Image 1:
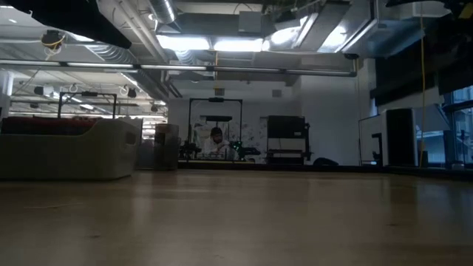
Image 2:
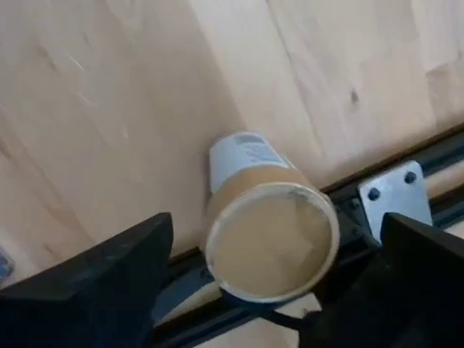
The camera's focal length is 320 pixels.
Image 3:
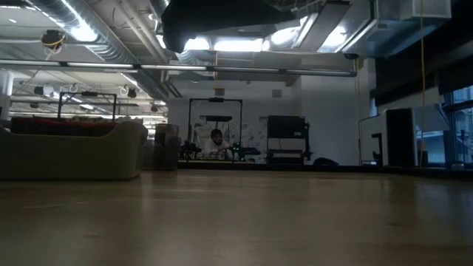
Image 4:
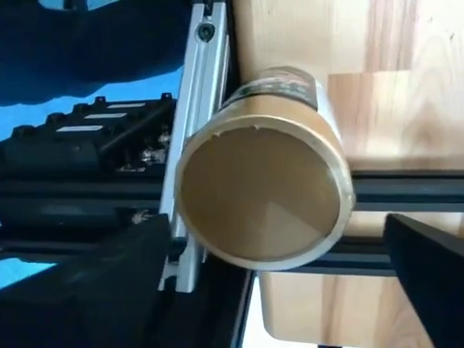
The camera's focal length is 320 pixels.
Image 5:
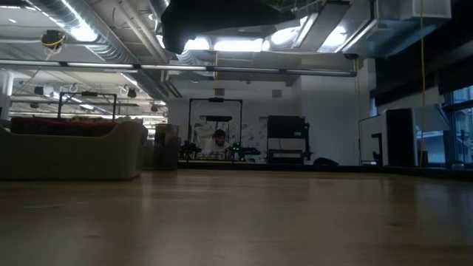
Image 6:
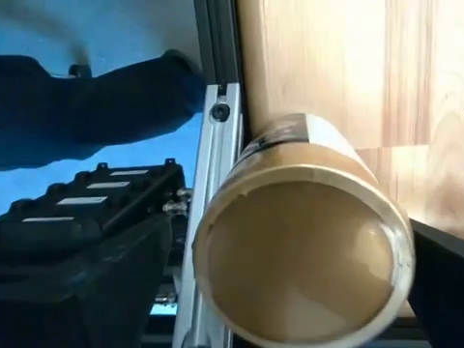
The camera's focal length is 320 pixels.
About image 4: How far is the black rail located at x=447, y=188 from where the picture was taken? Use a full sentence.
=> The black rail located at x=447, y=188 has a depth from the camera of 18.9 cm.
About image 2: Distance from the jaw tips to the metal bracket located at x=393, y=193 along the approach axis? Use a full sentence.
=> The along-axis distance from the fingertips to the metal bracket located at x=393, y=193 works out to 12.0 cm.
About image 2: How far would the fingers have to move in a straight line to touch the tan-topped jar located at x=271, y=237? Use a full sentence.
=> The tan-topped jar located at x=271, y=237 lies roughly 2.5 cm from the fingertips.
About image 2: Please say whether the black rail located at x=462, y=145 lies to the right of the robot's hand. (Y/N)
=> Y
